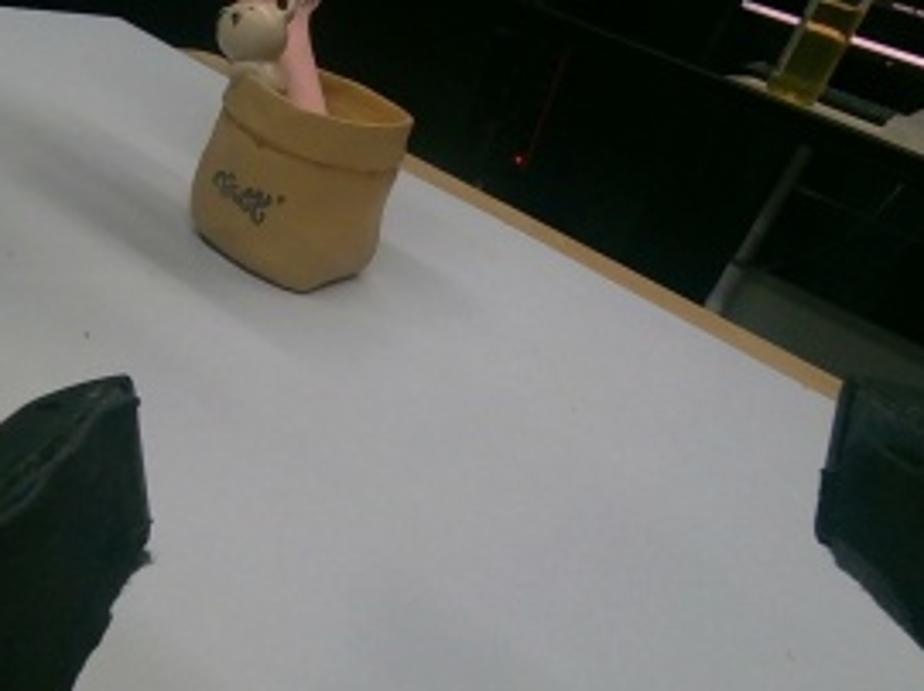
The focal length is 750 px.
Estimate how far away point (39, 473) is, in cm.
6.6
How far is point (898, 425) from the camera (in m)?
0.076
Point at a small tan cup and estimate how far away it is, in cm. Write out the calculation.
Position in the image: (296, 165)
Opposite edges: (205, 146), (380, 204)
Apparent size = √((380 - 205)² + (204 - 146)²) = 184 px
Physical size ≈ 7.7 cm
Depth = focal length · physical size / apparent size = 750 · 7.7 / 184 = 31.4 cm
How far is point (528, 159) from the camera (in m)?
1.883
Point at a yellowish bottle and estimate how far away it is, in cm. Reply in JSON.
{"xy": [840, 1], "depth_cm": 110.0}
